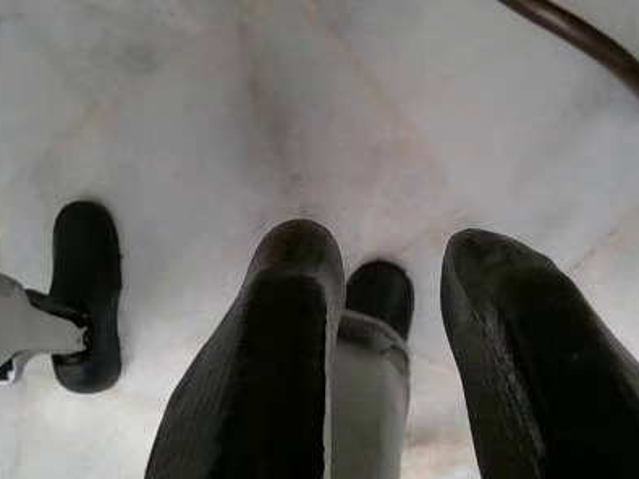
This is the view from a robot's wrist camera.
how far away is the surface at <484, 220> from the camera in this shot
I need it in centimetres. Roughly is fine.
63 cm
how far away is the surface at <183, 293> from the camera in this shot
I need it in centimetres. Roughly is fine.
68 cm
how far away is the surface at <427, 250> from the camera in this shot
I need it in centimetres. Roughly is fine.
64 cm
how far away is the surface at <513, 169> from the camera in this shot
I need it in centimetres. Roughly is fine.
63 cm
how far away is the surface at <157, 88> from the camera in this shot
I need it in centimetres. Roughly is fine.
68 cm
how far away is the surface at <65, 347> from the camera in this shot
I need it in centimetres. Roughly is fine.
60 cm
